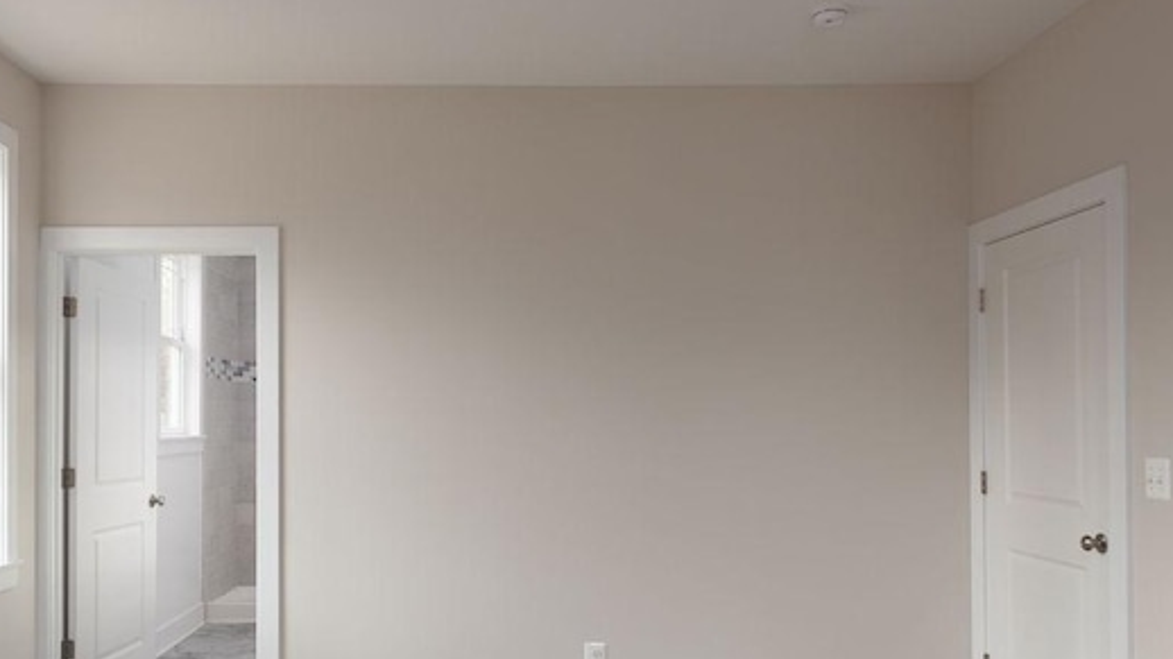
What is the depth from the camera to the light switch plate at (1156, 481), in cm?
268.2
